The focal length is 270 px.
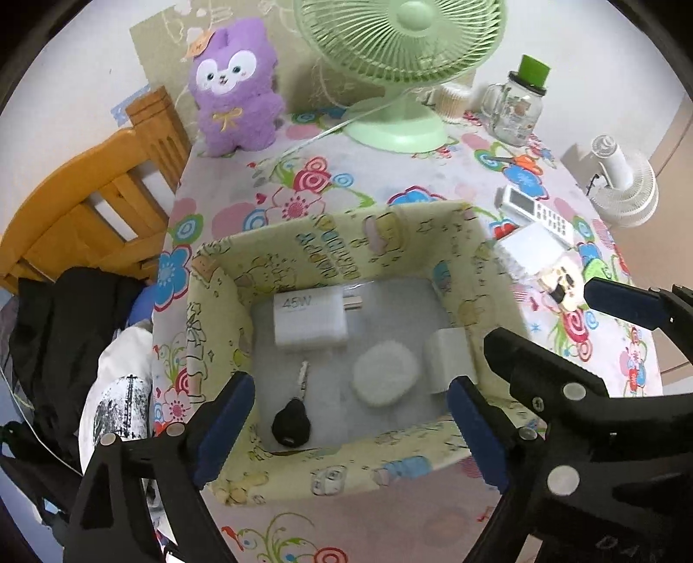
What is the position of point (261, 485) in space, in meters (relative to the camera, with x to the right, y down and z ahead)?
(-0.043, 0.099, 0.098)

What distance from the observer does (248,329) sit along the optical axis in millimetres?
207

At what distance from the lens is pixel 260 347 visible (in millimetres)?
214

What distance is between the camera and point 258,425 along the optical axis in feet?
0.592

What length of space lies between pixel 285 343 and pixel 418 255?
0.414ft

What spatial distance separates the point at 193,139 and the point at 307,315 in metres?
0.430

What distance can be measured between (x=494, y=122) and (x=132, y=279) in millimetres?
962

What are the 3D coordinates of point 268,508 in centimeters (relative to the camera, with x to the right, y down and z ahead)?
(-6.7, 18.9, 15.7)

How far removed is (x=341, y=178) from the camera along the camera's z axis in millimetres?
320

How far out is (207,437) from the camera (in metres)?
0.064

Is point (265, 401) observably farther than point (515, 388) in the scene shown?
Yes

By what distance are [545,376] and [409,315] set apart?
167mm

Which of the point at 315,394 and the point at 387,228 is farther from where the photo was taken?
the point at 315,394

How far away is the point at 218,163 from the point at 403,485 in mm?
467

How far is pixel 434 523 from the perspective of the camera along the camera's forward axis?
14.7 centimetres

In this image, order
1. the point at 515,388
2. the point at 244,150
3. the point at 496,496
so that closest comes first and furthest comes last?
the point at 515,388, the point at 496,496, the point at 244,150

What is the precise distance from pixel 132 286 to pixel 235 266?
665 mm

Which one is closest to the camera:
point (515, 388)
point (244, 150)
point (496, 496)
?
point (515, 388)

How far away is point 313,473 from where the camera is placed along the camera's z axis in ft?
0.347

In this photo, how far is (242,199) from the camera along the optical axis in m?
0.308

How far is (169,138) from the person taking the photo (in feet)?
1.080

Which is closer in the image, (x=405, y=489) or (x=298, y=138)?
(x=405, y=489)

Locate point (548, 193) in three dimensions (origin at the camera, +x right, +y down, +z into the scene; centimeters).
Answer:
(32.5, -15.1, 32.5)
